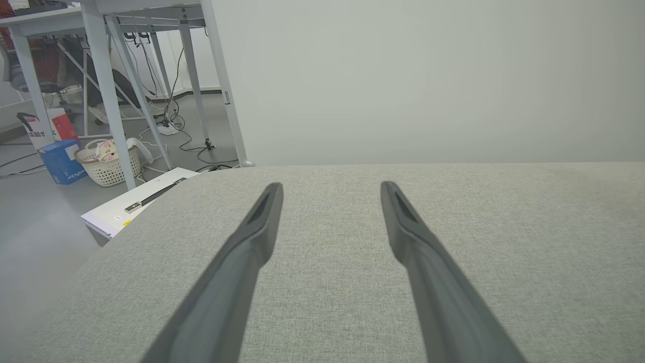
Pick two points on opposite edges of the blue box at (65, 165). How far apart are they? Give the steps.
Real span ≈ 19.3 cm
Opposite edges: (56, 141), (71, 182)
Span in pixels = √((71 − 56)² + (182 − 141)²) = 44 px
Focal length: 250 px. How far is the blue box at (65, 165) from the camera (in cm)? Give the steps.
Distance from the camera = focal length × real span ÷ span in pixels = 250 × 19.3 ÷ 44 = 109.7 cm
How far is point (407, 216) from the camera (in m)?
0.09
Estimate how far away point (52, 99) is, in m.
1.62
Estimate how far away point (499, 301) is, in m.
0.20
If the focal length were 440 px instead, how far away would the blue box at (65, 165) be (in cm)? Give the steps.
Distance from the camera = focal length × real span ÷ span in pixels = 440 × 19.3 ÷ 44 = 193.0 cm
